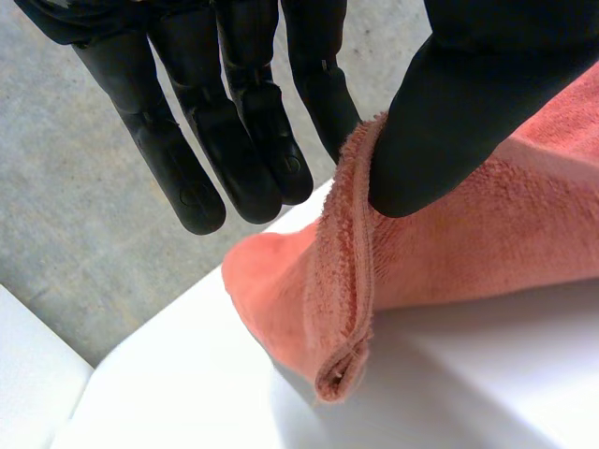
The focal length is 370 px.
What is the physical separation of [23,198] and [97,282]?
0.521 feet

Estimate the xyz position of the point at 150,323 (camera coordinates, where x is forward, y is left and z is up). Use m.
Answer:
(0.581, 0.239, -0.152)

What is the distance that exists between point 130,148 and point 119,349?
1.015ft

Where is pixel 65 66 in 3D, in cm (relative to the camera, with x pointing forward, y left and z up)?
(51.4, 33.2, 22.8)

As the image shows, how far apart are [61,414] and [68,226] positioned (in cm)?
25.9

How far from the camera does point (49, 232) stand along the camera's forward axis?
21.25 inches

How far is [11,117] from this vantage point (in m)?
0.505

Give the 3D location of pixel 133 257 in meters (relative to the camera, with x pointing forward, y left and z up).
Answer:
(0.579, 0.264, -0.048)

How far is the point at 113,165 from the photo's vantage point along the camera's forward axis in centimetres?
55.2

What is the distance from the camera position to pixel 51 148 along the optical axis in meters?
0.525

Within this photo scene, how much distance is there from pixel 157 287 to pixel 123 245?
87 millimetres

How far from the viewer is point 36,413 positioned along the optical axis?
0.408 metres

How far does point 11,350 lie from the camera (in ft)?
1.466

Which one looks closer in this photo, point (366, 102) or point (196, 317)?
point (196, 317)

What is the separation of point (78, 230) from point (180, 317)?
0.687 ft

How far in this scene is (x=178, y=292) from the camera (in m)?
0.605

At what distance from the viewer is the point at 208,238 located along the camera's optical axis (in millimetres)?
610

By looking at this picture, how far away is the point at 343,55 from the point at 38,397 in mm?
658

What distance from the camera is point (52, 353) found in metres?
0.506
